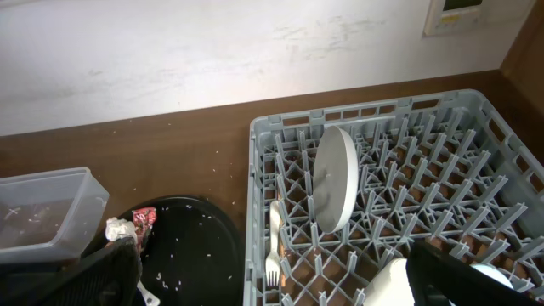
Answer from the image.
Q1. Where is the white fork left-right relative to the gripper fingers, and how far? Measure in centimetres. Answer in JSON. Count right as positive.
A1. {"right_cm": 0.5}

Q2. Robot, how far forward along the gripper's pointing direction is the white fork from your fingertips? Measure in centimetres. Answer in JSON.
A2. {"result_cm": 29.8}

